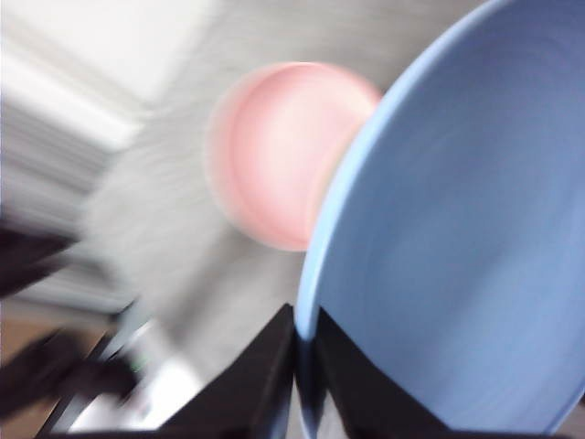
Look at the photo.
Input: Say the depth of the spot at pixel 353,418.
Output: 68 mm.
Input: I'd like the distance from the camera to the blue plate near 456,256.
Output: 164 mm.
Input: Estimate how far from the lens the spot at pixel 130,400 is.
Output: 567 mm.
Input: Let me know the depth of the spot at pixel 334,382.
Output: 79 mm.
